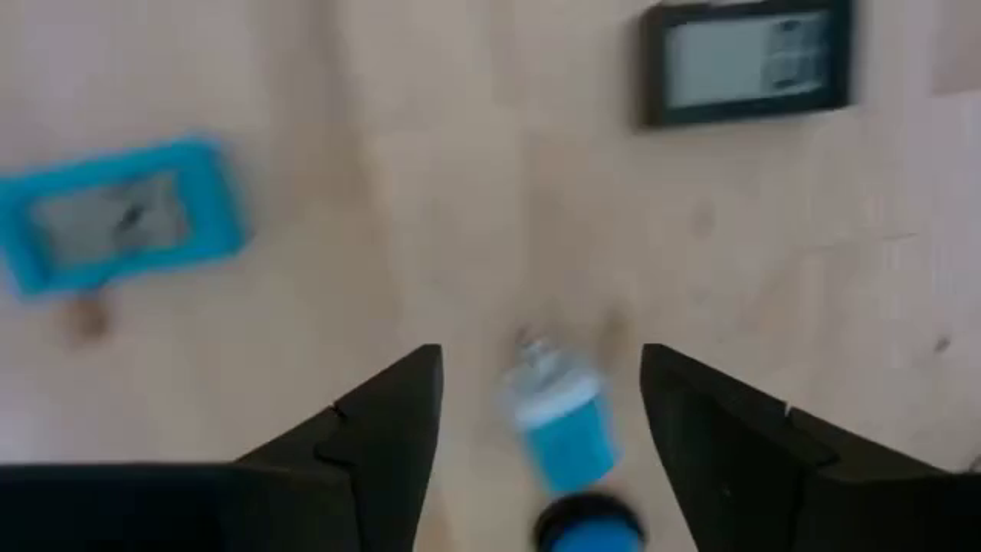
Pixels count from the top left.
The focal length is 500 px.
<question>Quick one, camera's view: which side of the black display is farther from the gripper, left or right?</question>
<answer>right</answer>
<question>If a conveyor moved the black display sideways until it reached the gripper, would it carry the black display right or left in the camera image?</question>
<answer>left</answer>
